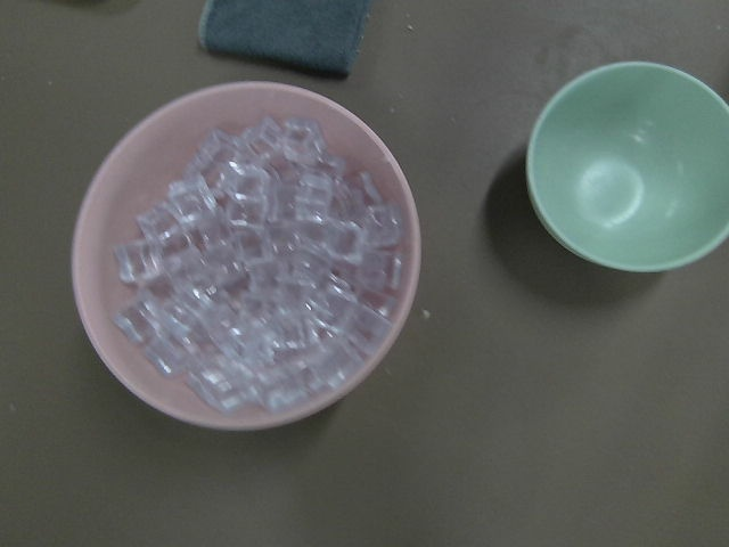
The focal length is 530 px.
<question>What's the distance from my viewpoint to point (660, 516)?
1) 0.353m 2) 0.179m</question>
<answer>1</answer>
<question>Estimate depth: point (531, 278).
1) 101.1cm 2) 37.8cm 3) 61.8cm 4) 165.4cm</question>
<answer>2</answer>
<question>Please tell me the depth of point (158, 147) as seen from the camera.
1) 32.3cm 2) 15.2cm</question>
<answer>1</answer>
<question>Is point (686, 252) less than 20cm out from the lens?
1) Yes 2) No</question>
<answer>2</answer>
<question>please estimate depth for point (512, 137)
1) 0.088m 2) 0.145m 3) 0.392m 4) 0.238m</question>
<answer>3</answer>
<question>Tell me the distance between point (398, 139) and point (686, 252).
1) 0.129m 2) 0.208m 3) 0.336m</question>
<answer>2</answer>
